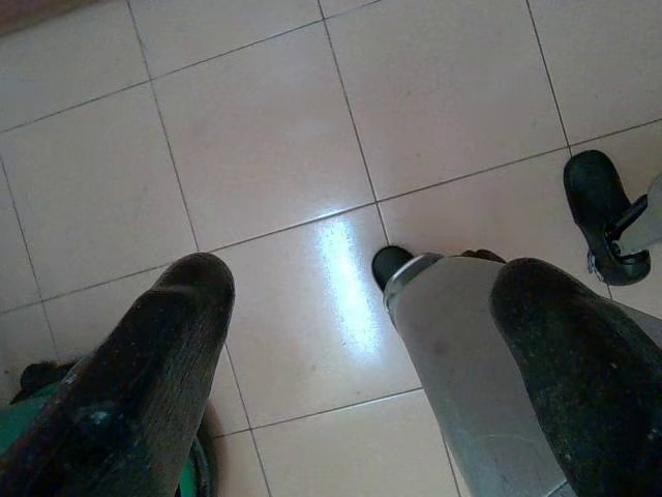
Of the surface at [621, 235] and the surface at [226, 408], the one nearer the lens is the surface at [621, 235].
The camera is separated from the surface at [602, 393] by 6 centimetres.
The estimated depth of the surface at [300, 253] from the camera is 64 centimetres.
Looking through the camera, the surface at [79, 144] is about 67 centimetres away.
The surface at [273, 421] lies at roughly 66 centimetres from the camera.
